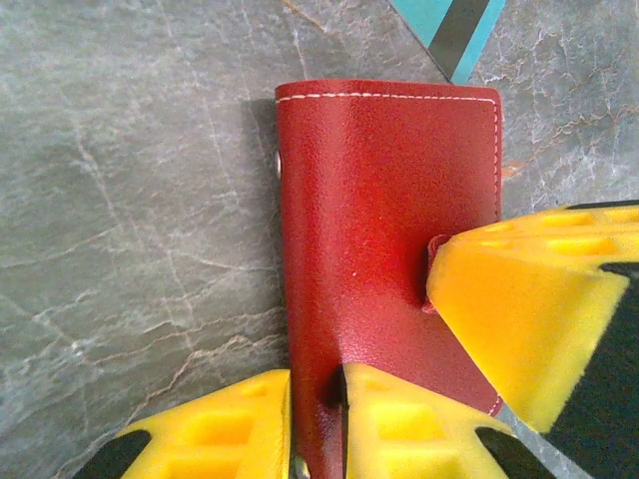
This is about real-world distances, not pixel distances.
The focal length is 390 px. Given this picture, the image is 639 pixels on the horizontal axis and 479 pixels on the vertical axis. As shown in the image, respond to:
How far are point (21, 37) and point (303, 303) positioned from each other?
0.225ft

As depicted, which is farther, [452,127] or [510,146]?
[510,146]

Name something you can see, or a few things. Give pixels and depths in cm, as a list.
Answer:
- table [120,200]: 7.3 cm
- holder [389,220]: 9.2 cm

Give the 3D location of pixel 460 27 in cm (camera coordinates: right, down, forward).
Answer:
(4.4, -6.4, 11.7)

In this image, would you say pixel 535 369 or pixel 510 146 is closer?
pixel 535 369

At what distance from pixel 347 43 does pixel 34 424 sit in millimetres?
104

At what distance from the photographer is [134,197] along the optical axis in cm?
7.4

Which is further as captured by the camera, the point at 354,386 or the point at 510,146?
the point at 510,146

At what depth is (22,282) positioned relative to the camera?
6.6 cm

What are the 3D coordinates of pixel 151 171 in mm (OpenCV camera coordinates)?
(-32, -13, 76)

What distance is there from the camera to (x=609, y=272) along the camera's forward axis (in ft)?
0.20

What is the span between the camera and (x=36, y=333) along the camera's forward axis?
6.8 centimetres

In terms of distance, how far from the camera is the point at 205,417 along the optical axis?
71mm

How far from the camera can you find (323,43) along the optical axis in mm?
93

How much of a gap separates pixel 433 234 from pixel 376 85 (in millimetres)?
40

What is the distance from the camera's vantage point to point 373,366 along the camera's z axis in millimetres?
97

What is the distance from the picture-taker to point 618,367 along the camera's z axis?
0.210ft

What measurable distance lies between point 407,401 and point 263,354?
0.121ft
